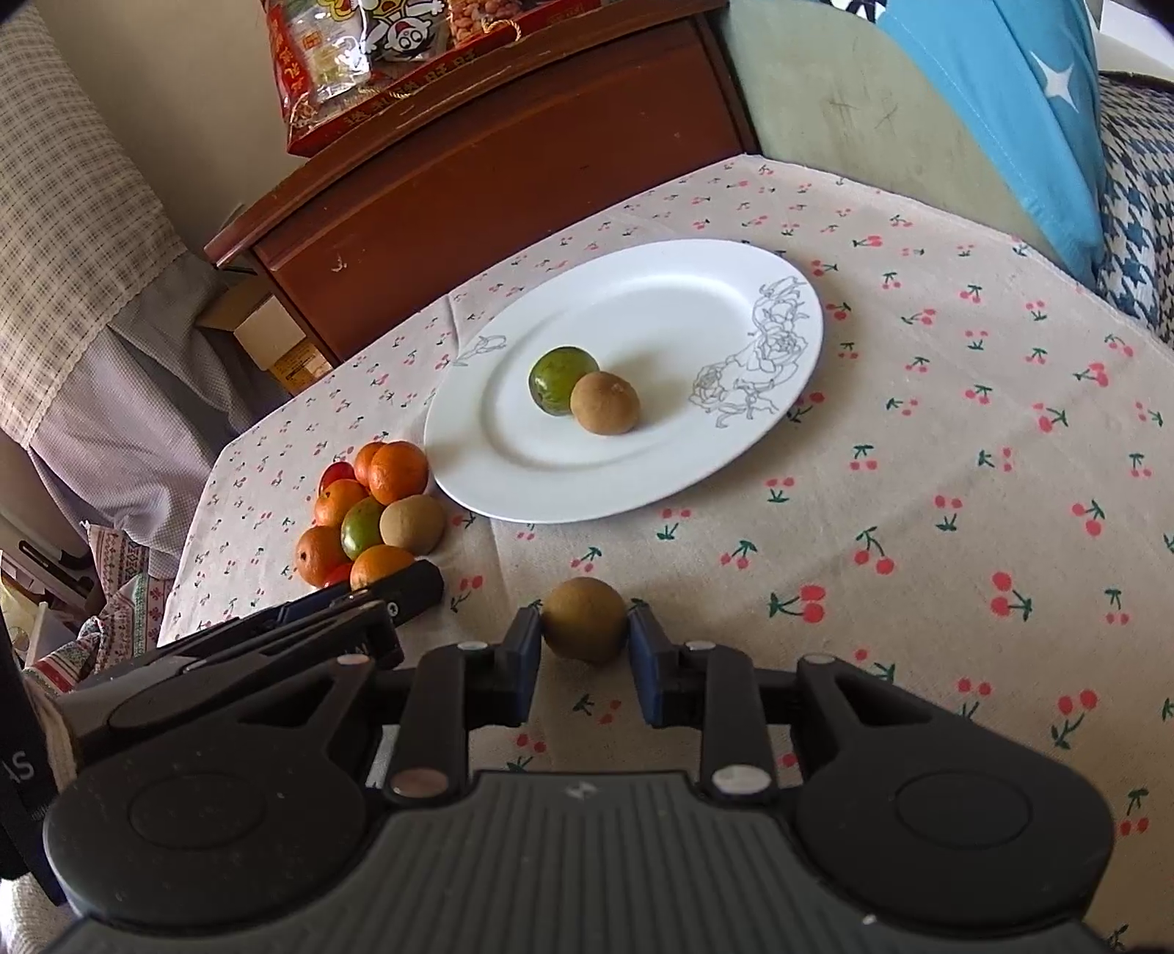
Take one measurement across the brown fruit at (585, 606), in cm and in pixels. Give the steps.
Actual size ~ 2.2 cm
Opposite edges: (579, 659), (589, 577)
Size in pixels = sqrt((589 - 579)**2 + (659 - 577)**2) = 83 px
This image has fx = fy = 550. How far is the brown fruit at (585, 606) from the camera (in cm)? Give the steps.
Distance from the camera = focal length * actual size / size in pixels = 550 * 2.2 / 83 = 14.6 cm
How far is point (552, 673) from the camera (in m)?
0.17
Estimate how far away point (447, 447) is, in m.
0.26
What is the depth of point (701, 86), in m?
0.36
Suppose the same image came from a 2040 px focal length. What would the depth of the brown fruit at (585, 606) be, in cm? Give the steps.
Distance from the camera = focal length * actual size / size in pixels = 2040 * 2.2 / 83 = 54.1 cm
